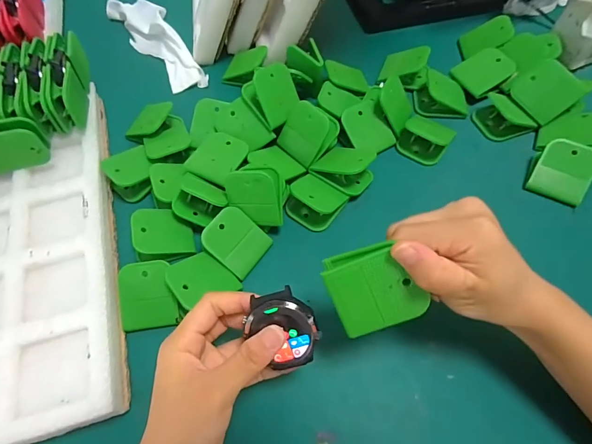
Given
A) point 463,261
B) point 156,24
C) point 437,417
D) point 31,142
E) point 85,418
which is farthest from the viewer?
point 156,24

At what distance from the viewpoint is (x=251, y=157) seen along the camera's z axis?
35.2cm

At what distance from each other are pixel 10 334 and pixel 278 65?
0.331 meters

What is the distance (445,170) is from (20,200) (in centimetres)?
62.8

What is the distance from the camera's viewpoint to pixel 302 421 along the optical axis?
0.884 feet

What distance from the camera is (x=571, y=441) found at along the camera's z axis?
10.63 inches

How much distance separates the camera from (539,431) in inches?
10.82

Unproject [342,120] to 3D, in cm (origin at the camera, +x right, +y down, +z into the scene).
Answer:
(4.7, -10.6, 38.0)

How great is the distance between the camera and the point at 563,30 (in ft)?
1.422

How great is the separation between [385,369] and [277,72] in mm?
286

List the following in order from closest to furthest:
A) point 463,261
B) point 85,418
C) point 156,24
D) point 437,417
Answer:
point 463,261 → point 85,418 → point 437,417 → point 156,24

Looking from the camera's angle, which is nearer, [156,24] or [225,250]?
[225,250]

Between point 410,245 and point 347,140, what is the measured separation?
204 millimetres

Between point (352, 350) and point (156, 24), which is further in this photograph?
point (156, 24)

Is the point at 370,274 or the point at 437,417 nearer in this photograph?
the point at 370,274

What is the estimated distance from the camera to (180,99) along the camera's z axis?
1.426 ft

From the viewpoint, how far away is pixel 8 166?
12.99 inches

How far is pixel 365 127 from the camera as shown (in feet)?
1.257

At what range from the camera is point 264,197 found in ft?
1.036

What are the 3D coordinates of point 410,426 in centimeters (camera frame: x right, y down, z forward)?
(8.3, 15.0, 27.1)

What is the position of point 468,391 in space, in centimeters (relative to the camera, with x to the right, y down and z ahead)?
(13.1, 13.0, 28.6)

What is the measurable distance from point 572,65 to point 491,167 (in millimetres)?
194

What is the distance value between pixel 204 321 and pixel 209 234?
0.311 ft
